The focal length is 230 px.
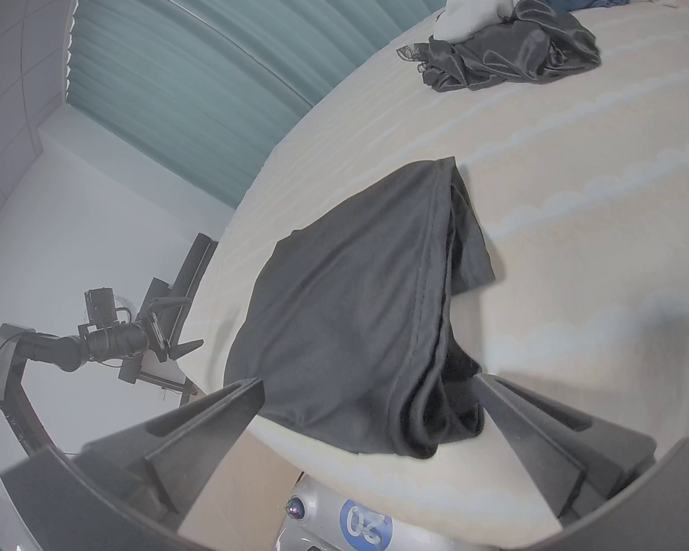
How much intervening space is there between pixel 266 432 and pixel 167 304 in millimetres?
308

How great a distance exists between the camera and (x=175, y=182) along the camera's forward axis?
2.082 m

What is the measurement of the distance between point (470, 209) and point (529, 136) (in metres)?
0.086

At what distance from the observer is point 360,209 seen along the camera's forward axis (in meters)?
0.199

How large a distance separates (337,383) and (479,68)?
0.331 m

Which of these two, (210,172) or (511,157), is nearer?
(511,157)

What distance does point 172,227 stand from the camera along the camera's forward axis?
2.154 meters

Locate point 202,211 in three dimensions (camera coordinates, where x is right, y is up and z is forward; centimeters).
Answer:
(-159.0, 69.5, 228.5)

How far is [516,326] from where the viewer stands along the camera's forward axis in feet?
0.309

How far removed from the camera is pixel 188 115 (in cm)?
148.8

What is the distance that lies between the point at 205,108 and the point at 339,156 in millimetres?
1932

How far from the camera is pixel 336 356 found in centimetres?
15.3

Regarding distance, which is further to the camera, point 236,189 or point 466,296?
point 236,189

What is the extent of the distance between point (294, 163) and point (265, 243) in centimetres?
33.0

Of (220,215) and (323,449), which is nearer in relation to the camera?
(323,449)

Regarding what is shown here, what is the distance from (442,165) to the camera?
154 millimetres

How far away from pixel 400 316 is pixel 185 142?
2590mm

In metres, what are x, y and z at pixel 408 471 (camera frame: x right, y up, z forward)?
(0.032, -0.106, 0.098)

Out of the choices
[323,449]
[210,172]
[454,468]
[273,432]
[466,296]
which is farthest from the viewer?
[210,172]

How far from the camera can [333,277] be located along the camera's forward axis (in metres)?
0.194

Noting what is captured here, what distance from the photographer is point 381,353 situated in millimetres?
128

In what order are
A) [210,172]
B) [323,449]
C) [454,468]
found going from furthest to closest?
[210,172] > [323,449] > [454,468]

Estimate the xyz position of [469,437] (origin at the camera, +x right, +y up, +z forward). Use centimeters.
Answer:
(5.7, -7.6, 8.4)
